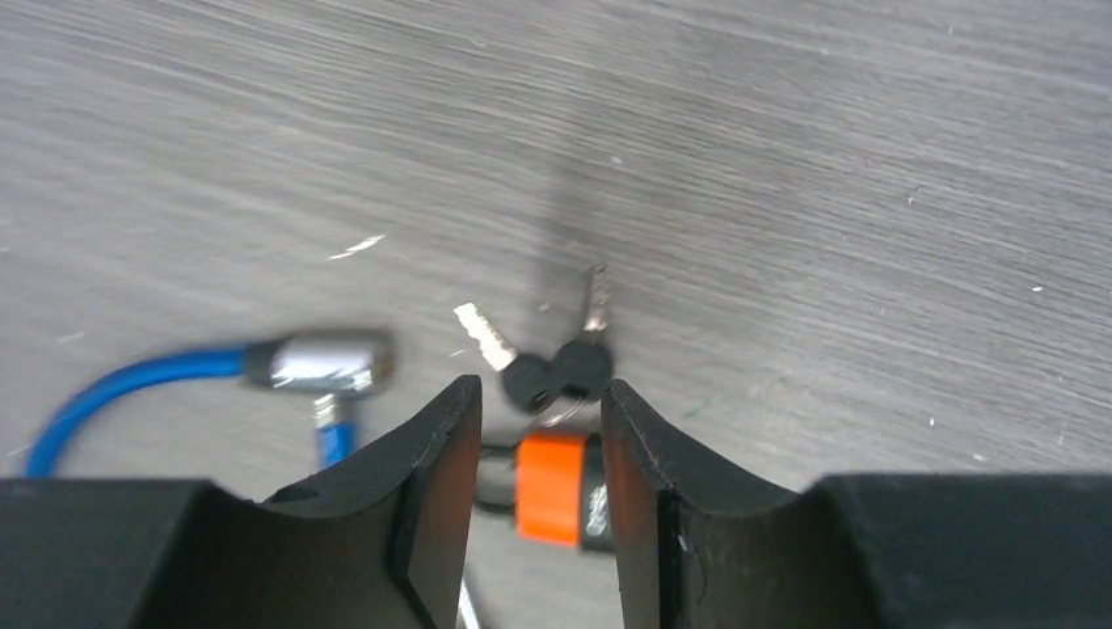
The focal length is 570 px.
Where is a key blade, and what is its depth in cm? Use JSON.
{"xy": [496, 350], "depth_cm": 23.4}
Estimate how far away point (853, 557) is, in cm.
3.3
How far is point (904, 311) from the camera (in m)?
0.205
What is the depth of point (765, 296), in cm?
21.3
